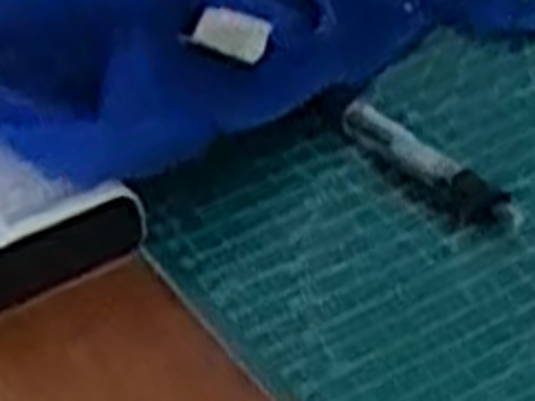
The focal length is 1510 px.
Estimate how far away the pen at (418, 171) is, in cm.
51.1
